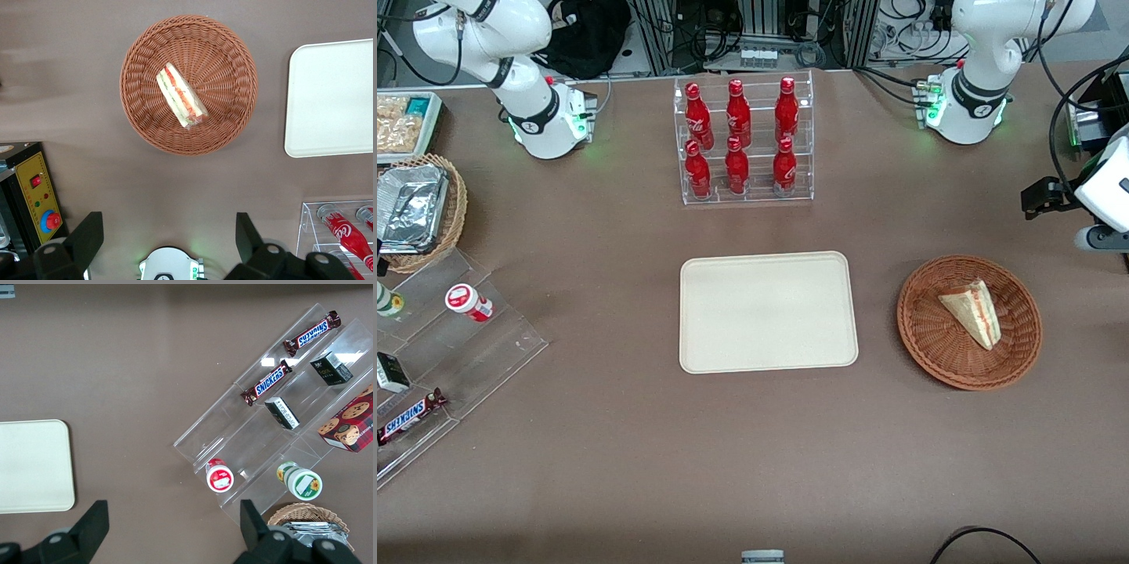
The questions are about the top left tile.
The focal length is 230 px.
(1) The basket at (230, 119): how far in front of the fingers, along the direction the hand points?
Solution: Moving straight along its axis, the tool tip reaches the level of the basket at (230, 119) after 37.4cm.
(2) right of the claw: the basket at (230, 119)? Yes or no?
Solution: Yes.
